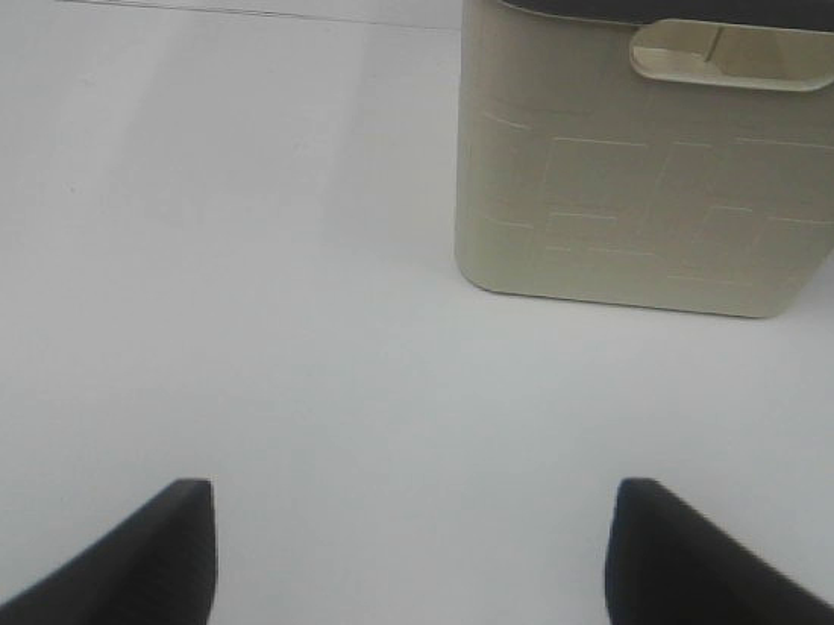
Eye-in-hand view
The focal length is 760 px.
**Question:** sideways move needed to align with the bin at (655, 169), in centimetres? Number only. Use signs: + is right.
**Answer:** 12.5

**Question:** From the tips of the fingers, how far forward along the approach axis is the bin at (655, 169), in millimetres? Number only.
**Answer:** 276

